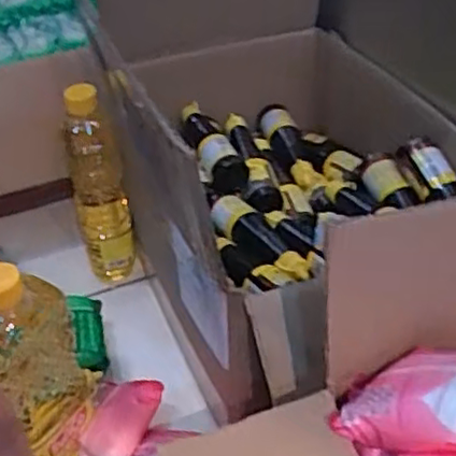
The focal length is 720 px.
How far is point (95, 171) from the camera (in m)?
0.82
